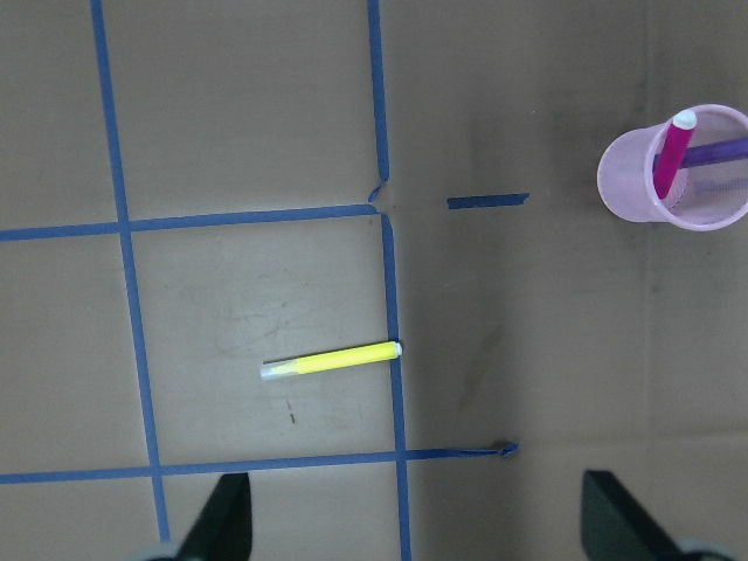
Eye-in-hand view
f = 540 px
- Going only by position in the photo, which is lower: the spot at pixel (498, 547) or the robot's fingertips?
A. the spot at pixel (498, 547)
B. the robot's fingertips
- A.
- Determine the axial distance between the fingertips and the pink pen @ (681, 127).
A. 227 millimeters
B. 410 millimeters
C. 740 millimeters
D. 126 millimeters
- A.
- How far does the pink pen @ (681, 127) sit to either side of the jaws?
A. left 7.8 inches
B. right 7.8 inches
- B.
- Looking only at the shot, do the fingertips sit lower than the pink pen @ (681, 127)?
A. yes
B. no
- A.
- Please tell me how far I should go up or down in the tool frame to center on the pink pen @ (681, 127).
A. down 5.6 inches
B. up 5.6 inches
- B.
